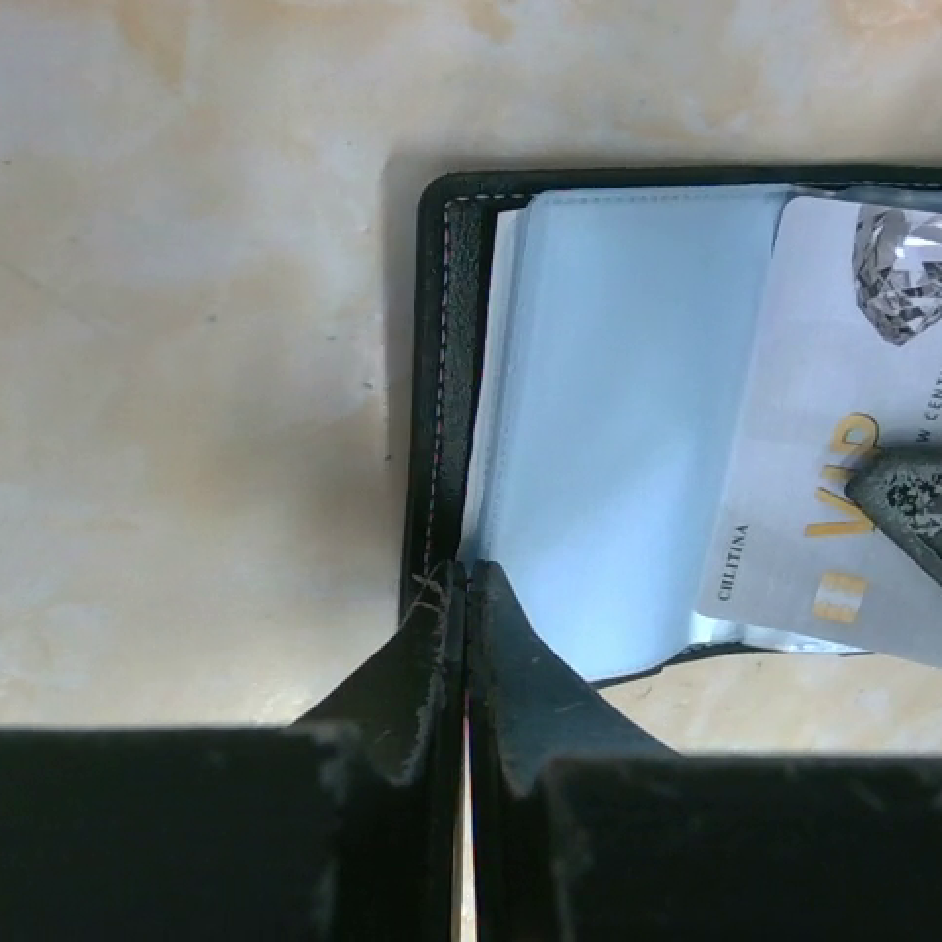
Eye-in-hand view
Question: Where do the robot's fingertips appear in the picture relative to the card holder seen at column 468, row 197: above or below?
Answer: below

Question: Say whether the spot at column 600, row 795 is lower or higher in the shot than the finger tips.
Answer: lower

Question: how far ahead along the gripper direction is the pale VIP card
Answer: 3.1 cm

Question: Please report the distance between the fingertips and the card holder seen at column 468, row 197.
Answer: 6.5 cm

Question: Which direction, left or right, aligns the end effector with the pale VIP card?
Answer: right

